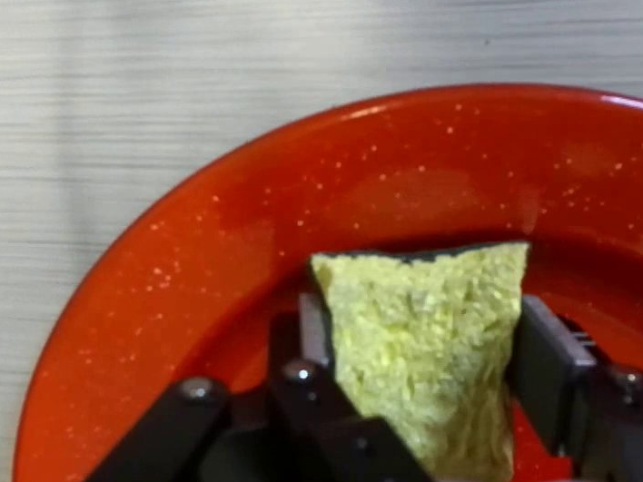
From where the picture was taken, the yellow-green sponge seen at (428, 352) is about 15.4 cm away.
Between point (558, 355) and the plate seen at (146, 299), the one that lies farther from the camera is the plate seen at (146, 299).
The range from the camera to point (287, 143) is 15.2 cm.
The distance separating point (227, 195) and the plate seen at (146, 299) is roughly 3.4 cm.
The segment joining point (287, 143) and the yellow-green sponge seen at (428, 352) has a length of 5.8 cm.
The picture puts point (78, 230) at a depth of 19.2 cm.
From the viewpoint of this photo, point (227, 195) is 15.6 cm away.
